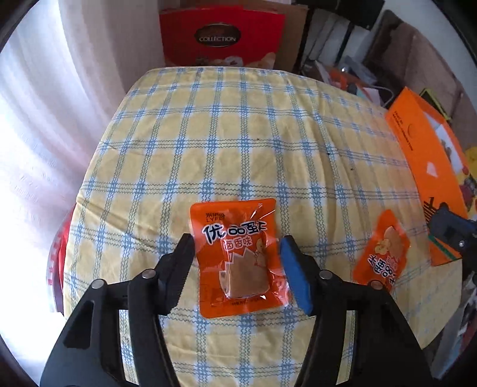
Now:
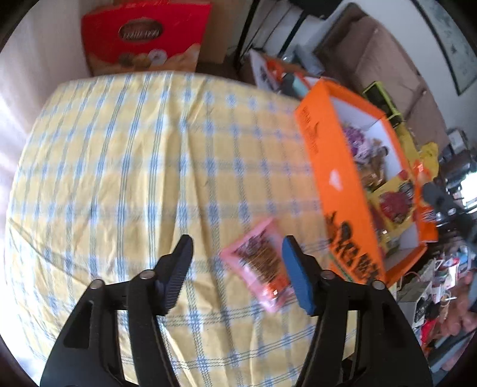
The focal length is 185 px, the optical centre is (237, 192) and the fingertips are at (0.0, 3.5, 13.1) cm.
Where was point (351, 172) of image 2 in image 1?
[445, 163]
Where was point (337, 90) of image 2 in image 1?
[416, 97]
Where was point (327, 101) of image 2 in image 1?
[416, 106]
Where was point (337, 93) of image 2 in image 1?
[418, 99]
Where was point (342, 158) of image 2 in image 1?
[436, 152]
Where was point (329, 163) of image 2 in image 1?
[424, 157]
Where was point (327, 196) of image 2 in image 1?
[424, 184]
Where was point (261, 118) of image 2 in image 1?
[367, 119]
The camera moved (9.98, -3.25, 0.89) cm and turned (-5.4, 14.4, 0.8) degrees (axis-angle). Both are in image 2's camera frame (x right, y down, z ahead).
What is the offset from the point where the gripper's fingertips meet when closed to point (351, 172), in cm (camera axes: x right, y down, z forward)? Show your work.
Match in image 1: (445, 163)
Lens distortion: too large to triangulate
Estimated depth ≈ 14.5 cm
Right of the camera ≈ 10.4 cm
Down from the camera ≈ -1.8 cm
Offset = (right, down, depth) - fingertips = (10.4, -1.8, 14.5) - (0.0, 3.5, 13.1) = (10.4, -5.3, 1.4) cm
Would closing now pinch that exact spot? no
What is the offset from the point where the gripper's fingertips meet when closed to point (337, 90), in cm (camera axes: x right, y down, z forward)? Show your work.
Match in image 1: (416, 97)
Lens distortion: too large to triangulate
Estimated depth ≈ 19.4 cm
Right of the camera ≈ 13.7 cm
Down from the camera ≈ -13.8 cm
Offset = (right, down, depth) - fingertips = (13.7, -13.8, 19.4) - (0.0, 3.5, 13.1) = (13.7, -17.3, 6.3) cm
Would closing now pinch that exact spot? no
